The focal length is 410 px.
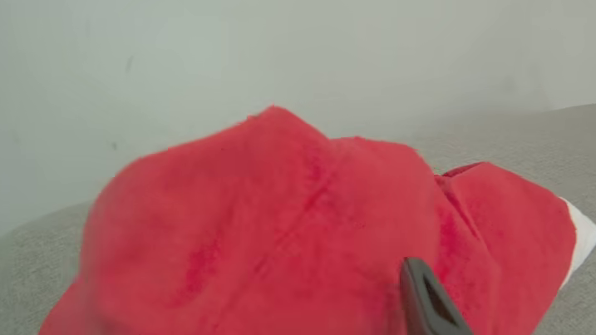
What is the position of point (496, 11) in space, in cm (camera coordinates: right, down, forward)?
(30.5, -24.0, 65.5)

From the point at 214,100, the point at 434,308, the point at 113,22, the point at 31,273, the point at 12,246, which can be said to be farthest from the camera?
the point at 214,100

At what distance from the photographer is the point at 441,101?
27.65 inches

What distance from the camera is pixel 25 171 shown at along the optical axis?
0.463 metres

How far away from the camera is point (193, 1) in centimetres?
46.1

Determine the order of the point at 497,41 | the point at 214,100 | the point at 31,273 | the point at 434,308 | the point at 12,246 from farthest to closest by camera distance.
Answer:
the point at 497,41, the point at 214,100, the point at 12,246, the point at 31,273, the point at 434,308

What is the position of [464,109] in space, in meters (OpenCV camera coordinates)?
(0.294, -0.103, 0.736)

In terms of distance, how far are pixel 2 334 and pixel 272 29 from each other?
0.418 metres

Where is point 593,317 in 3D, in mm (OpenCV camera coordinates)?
(138, 68, 171)

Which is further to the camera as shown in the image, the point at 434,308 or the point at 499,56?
the point at 499,56

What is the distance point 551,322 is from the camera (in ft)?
0.555

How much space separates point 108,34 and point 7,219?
240mm

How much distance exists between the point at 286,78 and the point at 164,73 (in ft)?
0.491

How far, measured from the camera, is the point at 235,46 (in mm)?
504

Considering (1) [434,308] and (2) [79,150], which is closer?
(1) [434,308]

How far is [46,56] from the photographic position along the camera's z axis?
1.397 ft

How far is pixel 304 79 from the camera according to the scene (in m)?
0.565

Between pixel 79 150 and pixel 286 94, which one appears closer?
pixel 79 150

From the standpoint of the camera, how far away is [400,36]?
1.964 feet

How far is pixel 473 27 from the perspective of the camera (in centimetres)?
65.0

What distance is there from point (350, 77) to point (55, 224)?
1.438 ft

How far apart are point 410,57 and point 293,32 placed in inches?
7.77

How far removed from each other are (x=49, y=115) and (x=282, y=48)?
0.267m
